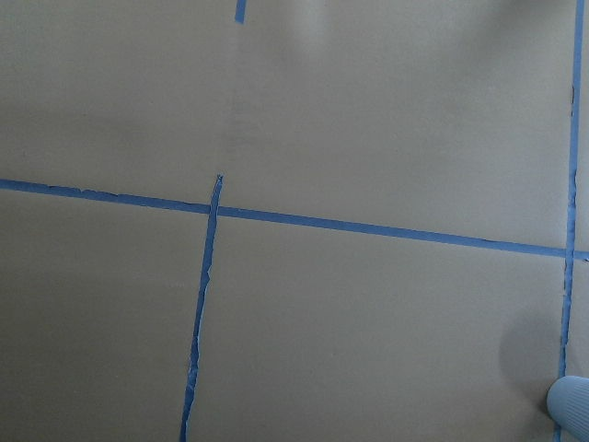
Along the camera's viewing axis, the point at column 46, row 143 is 17.2 inches out.
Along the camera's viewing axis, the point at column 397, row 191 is 18.5 inches out.
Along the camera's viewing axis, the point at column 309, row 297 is 17.7 inches out.
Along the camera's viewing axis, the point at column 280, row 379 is 17.3 inches out.
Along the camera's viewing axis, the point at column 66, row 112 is 17.3 inches out.
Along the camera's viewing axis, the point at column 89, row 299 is 16.9 inches out.
